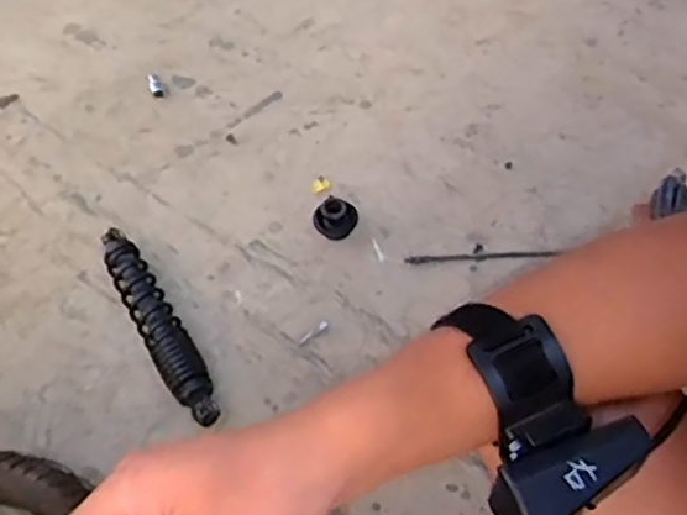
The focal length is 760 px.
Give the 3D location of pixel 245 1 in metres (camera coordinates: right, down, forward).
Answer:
(-0.158, -0.411, 1.231)

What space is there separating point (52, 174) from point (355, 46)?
47.9cm

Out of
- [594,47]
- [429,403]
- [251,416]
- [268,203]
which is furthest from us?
[594,47]

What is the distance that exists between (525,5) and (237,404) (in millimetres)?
778

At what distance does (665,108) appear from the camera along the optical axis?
1048mm

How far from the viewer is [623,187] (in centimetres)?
98.0

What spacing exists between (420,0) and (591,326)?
3.262 feet

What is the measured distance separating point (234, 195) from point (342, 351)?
0.273 meters

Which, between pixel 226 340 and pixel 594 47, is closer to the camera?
pixel 226 340

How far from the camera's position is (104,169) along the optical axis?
3.426ft

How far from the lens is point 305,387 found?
0.842m

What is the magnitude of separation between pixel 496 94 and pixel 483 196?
7.74 inches

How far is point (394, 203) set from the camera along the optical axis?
98.2cm

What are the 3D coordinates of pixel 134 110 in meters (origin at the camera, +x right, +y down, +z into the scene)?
(-0.300, -0.210, 1.098)

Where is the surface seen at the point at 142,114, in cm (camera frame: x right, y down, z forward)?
(-28.6, -20.4, 109.4)

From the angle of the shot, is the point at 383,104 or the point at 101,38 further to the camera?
the point at 101,38

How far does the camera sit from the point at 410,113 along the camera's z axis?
3.465 feet

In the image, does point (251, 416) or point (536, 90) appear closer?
point (251, 416)

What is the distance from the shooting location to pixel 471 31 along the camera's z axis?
3.853 feet

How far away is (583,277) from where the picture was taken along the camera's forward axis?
324 mm

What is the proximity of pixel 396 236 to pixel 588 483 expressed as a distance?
25.75 inches

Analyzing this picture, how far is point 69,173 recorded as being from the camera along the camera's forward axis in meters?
1.040

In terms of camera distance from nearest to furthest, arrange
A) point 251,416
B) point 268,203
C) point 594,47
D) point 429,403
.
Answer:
point 429,403, point 251,416, point 268,203, point 594,47
